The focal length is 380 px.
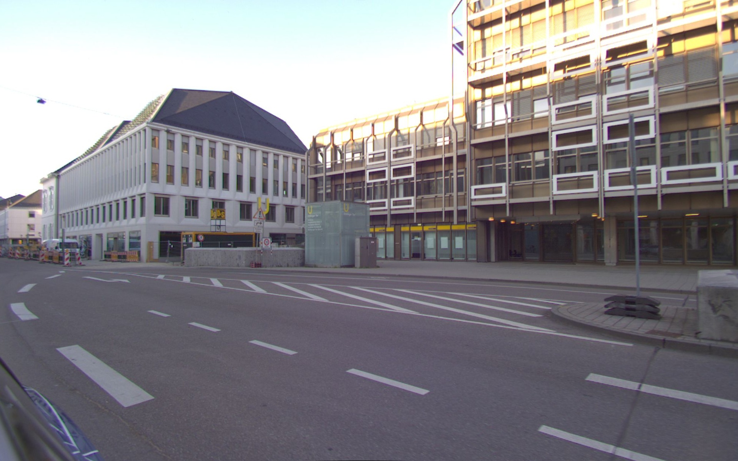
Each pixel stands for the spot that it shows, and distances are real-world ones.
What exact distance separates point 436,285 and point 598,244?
19.9m

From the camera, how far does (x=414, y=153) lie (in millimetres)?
30899

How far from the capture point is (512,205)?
80.6ft

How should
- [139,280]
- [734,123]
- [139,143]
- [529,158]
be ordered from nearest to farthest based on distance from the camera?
1. [139,280]
2. [734,123]
3. [529,158]
4. [139,143]

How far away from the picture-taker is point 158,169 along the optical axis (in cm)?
3788

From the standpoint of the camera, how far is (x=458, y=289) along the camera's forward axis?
12563 millimetres

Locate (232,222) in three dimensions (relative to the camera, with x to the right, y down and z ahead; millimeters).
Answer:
(-14735, -736, 43333)

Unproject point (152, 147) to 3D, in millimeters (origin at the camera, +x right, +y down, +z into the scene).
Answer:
(-20664, -7801, 37495)

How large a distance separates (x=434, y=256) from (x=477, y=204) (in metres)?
7.52

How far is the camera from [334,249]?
23847 millimetres

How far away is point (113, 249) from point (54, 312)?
1610 inches

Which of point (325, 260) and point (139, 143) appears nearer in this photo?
point (325, 260)

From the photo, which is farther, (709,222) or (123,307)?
(709,222)

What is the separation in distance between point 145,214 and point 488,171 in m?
31.3

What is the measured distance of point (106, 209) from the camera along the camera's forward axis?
148 ft

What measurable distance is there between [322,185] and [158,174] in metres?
16.1

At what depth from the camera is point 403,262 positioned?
3190 cm

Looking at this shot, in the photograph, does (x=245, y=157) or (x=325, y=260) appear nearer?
(x=325, y=260)

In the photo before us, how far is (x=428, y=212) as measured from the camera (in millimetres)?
29991

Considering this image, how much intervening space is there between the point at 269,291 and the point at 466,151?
20.5 metres

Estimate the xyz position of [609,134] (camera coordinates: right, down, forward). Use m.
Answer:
(13.81, -5.16, 21.54)

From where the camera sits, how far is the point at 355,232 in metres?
24.6

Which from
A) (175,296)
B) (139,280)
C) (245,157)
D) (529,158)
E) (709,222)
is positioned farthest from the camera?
(245,157)
